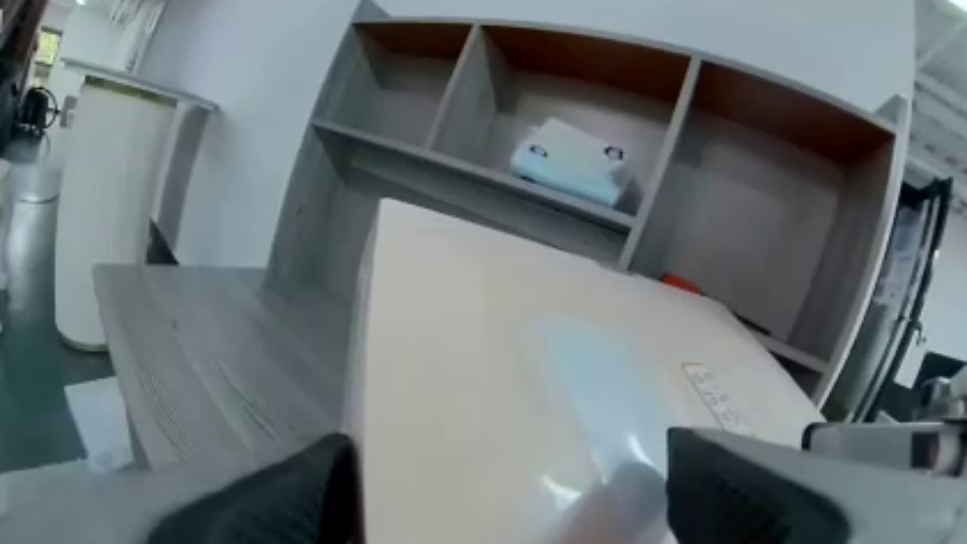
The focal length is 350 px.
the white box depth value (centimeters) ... 40
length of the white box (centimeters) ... 13
